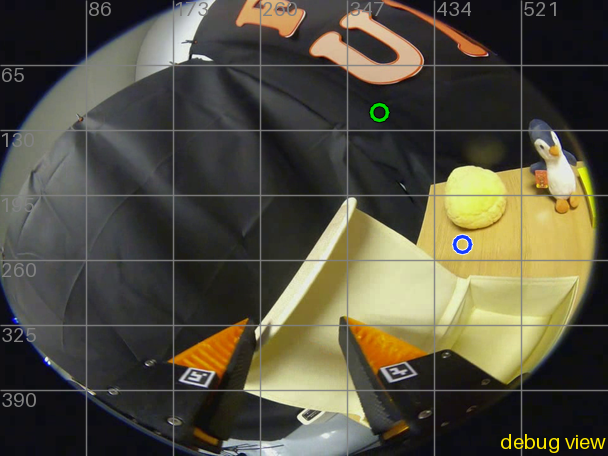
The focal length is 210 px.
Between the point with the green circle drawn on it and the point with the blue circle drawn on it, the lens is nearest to the point with the blue circle drawn on it.
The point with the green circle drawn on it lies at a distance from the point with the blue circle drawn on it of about 569mm.
